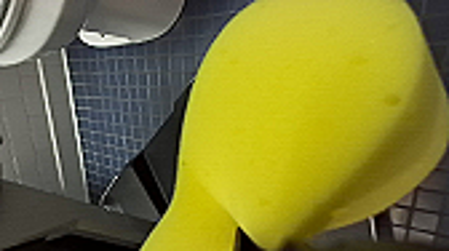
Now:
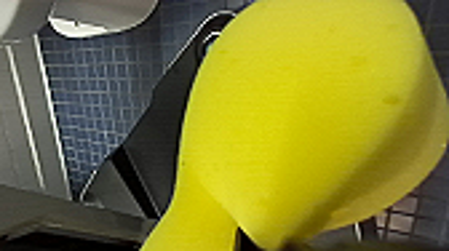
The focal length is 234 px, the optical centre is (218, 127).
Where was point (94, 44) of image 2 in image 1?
[117, 53]
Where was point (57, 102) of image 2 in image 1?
[79, 108]
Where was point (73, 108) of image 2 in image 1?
[94, 113]
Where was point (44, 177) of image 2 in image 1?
[65, 180]
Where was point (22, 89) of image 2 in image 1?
[49, 95]
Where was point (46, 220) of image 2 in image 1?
[78, 223]
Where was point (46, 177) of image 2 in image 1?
[67, 180]
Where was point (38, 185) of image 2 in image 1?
[60, 187]
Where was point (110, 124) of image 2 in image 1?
[129, 129]
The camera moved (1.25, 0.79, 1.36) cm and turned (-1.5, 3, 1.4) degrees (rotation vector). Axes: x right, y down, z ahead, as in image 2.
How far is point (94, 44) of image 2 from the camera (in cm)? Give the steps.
In image 1: (117, 53)
Lens distortion: small
Corrected for the turn = (117, 53) rotated by (1.5, -3, -1.4) degrees = (99, 47)
Parallax in x = 99 - 94 = 5 px, too small to triangulate
Depth by eye ≈ 85.0 cm
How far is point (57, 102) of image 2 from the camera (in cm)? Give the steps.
In image 1: (79, 108)
Lens distortion: small
Corrected for the turn = (79, 108) rotated by (1.5, -3, -1.4) degrees = (61, 105)
Parallax in x = 61 - 57 = 4 px, too small to triangulate
Depth by eye ≈ 104.7 cm
